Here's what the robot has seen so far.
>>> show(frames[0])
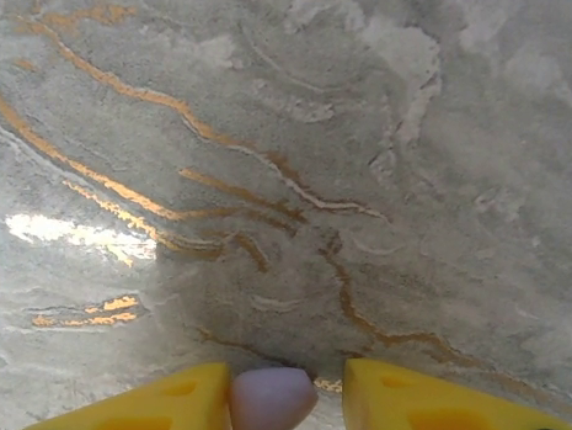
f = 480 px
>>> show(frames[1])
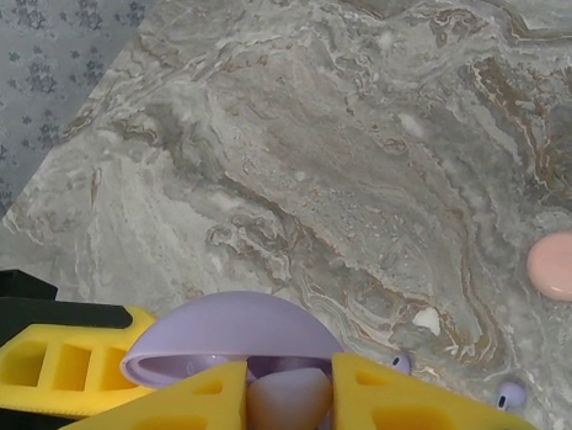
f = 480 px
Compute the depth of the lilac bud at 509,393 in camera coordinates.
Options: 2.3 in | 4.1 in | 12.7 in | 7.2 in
12.7 in

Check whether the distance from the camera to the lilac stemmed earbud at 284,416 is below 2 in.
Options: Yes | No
No

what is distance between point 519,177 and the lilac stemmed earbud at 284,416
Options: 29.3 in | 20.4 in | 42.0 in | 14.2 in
14.2 in

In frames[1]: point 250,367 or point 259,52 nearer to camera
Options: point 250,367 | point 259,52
point 250,367

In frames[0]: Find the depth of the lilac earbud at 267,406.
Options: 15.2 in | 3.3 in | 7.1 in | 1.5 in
3.3 in

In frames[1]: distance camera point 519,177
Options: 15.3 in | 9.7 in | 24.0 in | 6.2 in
15.3 in

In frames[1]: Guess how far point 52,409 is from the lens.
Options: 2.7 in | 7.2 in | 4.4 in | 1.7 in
4.4 in

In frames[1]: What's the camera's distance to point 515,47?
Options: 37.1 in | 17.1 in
17.1 in

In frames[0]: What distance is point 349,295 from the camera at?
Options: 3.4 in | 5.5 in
3.4 in

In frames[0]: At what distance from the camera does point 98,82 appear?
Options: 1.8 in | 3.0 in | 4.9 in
3.0 in

